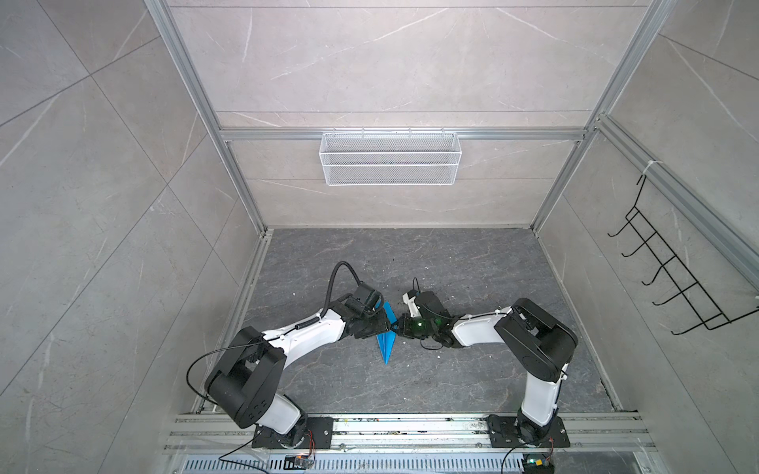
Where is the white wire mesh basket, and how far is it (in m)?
(359, 162), 1.030 m
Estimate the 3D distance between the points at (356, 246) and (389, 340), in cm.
42.5
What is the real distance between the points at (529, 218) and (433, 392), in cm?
85.6
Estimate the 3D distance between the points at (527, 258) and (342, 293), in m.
0.73
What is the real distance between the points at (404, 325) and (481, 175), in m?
0.64
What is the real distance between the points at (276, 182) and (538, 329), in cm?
98.6
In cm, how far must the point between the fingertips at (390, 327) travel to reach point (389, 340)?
4.2
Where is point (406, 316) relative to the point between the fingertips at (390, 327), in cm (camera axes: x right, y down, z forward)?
4.5, -5.3, -8.4
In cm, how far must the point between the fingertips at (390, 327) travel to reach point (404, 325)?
11.1
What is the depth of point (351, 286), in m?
1.04
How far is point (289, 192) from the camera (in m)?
1.14
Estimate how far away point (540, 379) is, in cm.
51.6
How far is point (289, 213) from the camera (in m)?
1.23
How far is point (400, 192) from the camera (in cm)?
114.8
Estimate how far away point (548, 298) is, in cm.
102.1
